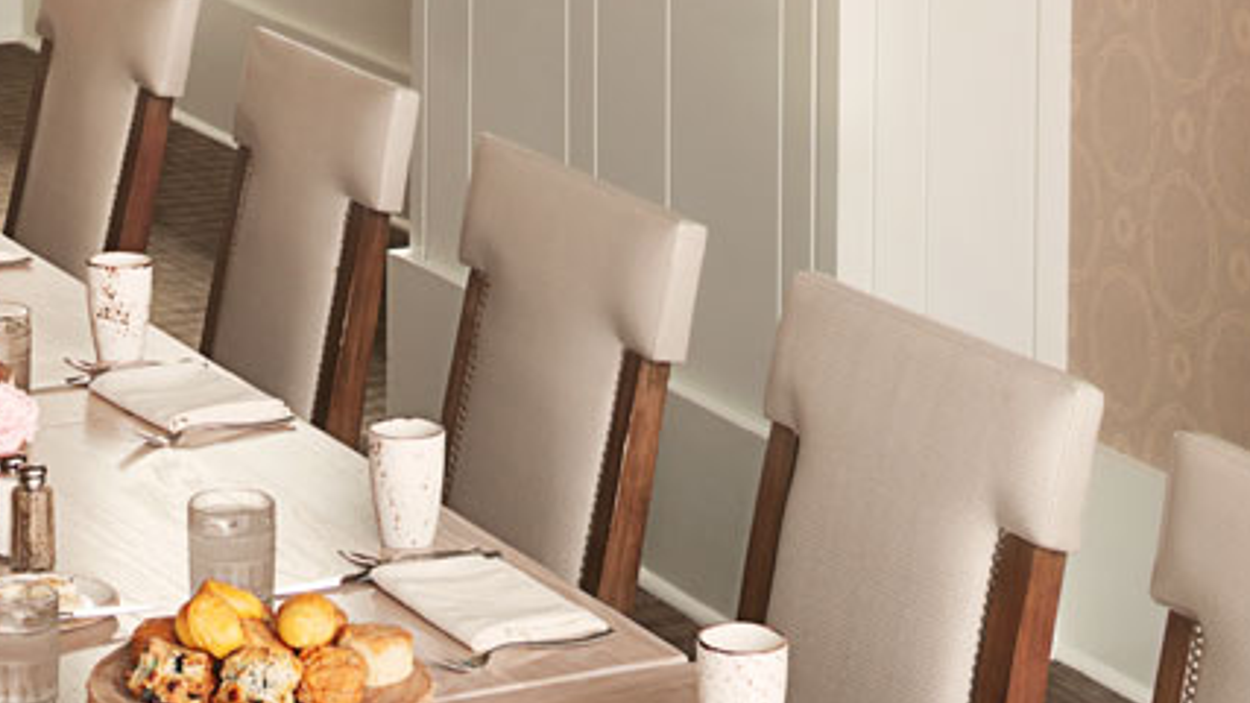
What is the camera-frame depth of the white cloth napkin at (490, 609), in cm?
282.7
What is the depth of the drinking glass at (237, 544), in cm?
276.8
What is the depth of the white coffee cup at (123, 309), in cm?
348.2
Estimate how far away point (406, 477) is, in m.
2.95
